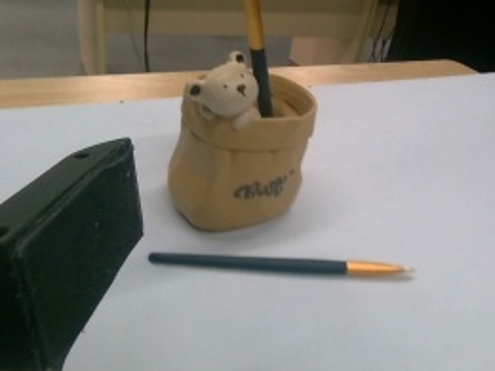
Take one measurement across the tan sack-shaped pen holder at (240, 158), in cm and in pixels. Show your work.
Real span ≈ 7.5 cm
Edge pixels: (179, 133), (304, 157)
Span in pixels = √((304 − 179)² + (157 − 133)²) = 127 px
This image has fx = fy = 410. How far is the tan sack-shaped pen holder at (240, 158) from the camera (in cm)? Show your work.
Distance from the camera = focal length × real span / span in pixels = 410 × 7.5 / 127 = 24.2 cm
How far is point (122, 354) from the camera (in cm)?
17.8
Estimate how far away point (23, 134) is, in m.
0.294
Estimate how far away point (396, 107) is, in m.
0.469
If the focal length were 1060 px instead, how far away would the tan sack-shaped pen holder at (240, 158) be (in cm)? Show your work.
Distance from the camera = focal length × real span / span in pixels = 1060 × 7.5 / 127 = 62.6 cm
